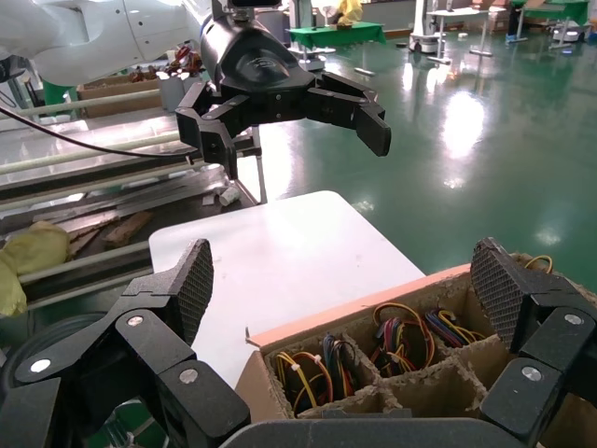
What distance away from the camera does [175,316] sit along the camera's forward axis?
0.114 m

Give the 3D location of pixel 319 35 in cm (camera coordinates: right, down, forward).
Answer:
(25.3, -225.7, 486.2)

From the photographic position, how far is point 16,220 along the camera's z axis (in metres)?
1.885

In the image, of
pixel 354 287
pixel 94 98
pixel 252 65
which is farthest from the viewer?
pixel 94 98

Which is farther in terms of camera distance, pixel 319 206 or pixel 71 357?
pixel 319 206

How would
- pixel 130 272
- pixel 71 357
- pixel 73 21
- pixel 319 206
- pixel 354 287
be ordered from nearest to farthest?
pixel 71 357, pixel 73 21, pixel 354 287, pixel 319 206, pixel 130 272

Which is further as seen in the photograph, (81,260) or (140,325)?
(81,260)

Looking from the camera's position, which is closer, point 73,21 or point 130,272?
point 73,21

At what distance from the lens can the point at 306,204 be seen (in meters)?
1.312

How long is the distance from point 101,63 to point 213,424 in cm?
59.3

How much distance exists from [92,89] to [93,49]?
5.636 ft

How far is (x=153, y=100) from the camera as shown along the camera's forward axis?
203.4 cm

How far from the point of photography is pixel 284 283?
0.986 meters

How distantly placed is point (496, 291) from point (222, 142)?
19.3cm

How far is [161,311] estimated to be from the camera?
10.7 cm

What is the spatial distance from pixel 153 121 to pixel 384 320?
5.298ft

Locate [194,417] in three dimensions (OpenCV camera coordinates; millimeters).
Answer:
(-18, 34, 72)

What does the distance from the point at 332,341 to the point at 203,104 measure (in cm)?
27.3

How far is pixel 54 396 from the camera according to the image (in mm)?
79

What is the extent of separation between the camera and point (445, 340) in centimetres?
46.0

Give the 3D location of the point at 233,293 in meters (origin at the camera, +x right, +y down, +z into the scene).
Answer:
(-0.152, 0.164, 0.964)

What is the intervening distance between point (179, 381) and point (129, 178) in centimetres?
143.3

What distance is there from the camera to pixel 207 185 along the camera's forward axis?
205.7cm
